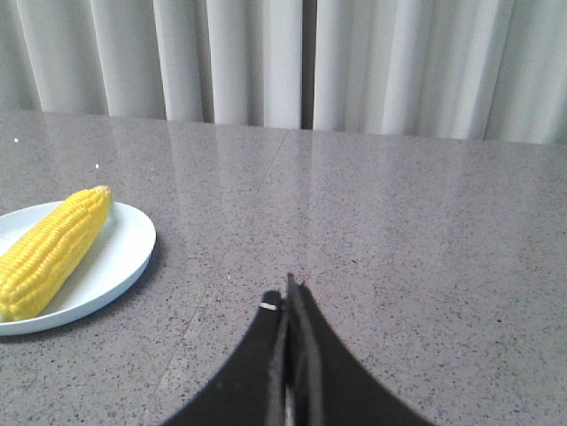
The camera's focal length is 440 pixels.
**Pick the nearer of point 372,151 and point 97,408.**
point 97,408

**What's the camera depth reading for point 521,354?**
31.4 cm

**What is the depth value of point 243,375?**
7.5 cm

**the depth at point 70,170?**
59.0 cm

